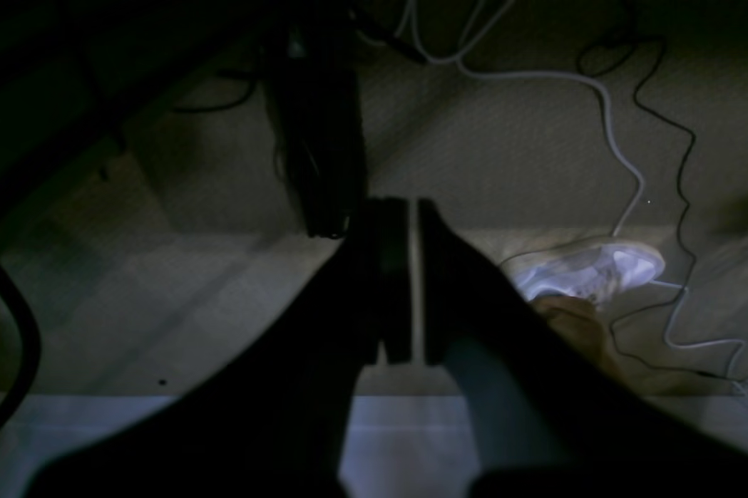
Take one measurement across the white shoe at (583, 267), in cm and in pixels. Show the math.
True size ≈ 12.5 cm
Endpoints: (577, 241), (591, 302)
Size in pixels = √((591 − 577)² + (302 − 241)²) = 63 px
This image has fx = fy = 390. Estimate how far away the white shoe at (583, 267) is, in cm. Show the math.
Depth = focal length × true size ÷ size in pixels = 390 × 12.5 ÷ 63 = 77.4 cm
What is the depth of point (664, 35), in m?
0.56
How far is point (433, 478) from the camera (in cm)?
108.7
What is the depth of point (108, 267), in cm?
82.2
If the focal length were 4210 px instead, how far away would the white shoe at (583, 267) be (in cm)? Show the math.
Depth = focal length × true size ÷ size in pixels = 4210 × 12.5 ÷ 63 = 835.3 cm
